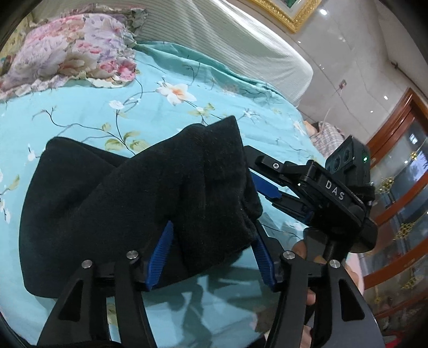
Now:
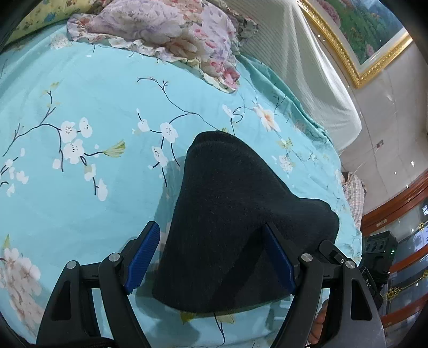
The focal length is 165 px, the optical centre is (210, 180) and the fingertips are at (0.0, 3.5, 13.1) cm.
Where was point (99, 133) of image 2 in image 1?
[6, 176]
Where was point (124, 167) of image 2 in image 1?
[19, 194]
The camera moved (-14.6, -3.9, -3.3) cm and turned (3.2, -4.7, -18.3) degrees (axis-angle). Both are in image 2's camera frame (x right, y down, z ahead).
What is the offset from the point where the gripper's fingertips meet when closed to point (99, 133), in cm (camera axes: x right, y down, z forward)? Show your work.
Same point in image 1: (6, 176)
Lens distortion: too large to triangulate
Estimated depth ~ 14.4 cm
Right of the camera ~ -11.9 cm
Down from the camera ~ -5.0 cm
From the fingertips = (right, down, depth) - fingertips = (-11.9, -5.0, 14.4) - (0.0, 3.5, 13.1) = (-11.9, -8.5, 1.3) cm
If I closed now, would that point be between the fingertips? no
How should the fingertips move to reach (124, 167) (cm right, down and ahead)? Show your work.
Same point in image 1: (19, 194)
Lens distortion: too large to triangulate
Estimated depth ~ 14.8 cm
Right of the camera ~ -8.5 cm
Down from the camera ~ -1.3 cm
From the fingertips = (right, down, depth) - fingertips = (-8.5, -1.3, 14.8) - (0.0, 3.5, 13.1) = (-8.5, -4.8, 1.7) cm
If I closed now, would that point be between the fingertips? no
